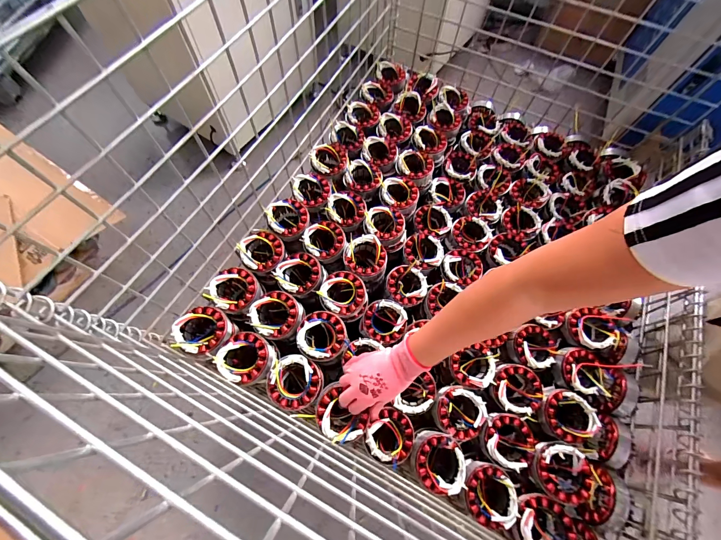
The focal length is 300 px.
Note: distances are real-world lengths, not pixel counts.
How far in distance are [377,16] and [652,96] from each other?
0.655m

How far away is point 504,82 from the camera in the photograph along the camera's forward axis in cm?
79.7

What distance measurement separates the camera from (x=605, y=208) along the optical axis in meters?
0.706

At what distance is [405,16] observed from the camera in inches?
30.42

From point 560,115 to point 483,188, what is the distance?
311mm

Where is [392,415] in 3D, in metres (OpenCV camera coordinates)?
(0.056, 0.256, 0.532)

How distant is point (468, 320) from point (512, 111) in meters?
0.734

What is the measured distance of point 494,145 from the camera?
0.784 m

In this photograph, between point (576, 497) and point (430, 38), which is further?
point (430, 38)

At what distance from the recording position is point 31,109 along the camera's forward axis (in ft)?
4.226

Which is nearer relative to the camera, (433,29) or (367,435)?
(367,435)

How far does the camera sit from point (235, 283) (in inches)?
24.22

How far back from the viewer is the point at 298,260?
590 millimetres

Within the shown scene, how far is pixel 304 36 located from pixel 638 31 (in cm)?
66.3

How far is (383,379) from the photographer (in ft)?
1.473

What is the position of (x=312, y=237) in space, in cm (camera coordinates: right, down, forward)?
(-10.3, -7.1, 66.0)

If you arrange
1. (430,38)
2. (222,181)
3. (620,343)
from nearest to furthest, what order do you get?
(222,181), (620,343), (430,38)

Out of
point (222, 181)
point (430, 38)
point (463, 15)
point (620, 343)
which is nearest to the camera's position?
point (222, 181)

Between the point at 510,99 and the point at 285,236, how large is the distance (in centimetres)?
70.6

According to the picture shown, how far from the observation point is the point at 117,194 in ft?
3.575

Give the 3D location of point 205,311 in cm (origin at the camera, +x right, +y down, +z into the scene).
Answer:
(-27.4, 7.3, 53.8)

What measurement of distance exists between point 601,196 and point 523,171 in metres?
0.186

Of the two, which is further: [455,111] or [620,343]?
[455,111]
